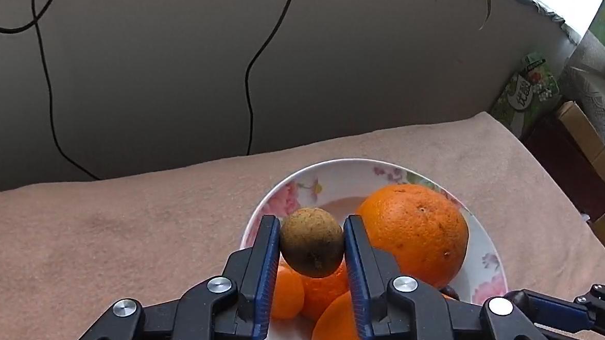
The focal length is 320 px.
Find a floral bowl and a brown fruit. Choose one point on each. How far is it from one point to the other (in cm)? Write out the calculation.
Floral bowl: pixel (336, 185), depth ~ 21.9 cm
Brown fruit: pixel (311, 243), depth ~ 10.6 cm
Gap in the image plane ~ 1.8 cm
Depth gap = 21.9 - 10.6 = 11.3 cm
Total distance = sqrt(gap in the image plane**2 + depth gap**2) = sqrt(1.8**2 + 11.3**2) = 11.4 cm
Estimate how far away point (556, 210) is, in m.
0.299
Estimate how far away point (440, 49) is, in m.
0.495
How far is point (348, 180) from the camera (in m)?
0.223
